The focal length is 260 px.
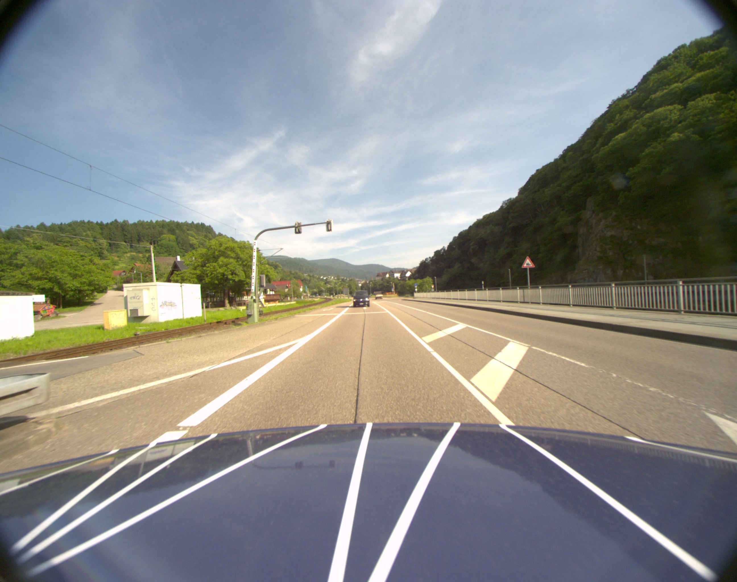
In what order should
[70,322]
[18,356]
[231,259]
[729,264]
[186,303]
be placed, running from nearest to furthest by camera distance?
[18,356] → [186,303] → [70,322] → [231,259] → [729,264]

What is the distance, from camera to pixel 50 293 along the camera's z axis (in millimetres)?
43405

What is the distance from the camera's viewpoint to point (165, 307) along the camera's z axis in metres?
19.6

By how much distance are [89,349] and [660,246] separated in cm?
8898

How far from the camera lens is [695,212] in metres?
60.1

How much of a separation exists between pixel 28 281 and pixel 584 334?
68.5 m

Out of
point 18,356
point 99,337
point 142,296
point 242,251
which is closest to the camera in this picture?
point 18,356

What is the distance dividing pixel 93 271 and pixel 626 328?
69.7 meters

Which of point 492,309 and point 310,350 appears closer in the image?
point 310,350

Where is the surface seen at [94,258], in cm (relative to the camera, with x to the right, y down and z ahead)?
(-6030, -768, 5658)

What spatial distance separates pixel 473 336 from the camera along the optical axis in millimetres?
8918

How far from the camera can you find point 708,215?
5052cm

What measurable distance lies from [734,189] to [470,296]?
179 feet

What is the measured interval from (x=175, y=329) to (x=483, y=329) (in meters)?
17.8

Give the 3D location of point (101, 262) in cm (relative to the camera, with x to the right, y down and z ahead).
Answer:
(-6132, -715, 5914)

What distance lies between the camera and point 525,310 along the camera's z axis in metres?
14.5

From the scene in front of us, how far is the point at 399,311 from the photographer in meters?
21.0

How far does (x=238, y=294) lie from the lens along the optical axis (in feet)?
158

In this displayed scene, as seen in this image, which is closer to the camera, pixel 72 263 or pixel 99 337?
pixel 99 337

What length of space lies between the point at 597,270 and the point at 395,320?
74471 mm

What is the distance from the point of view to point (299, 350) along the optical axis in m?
7.85

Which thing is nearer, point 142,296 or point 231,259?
point 142,296

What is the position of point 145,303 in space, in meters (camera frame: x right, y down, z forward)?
(-16.21, 0.67, 18.71)
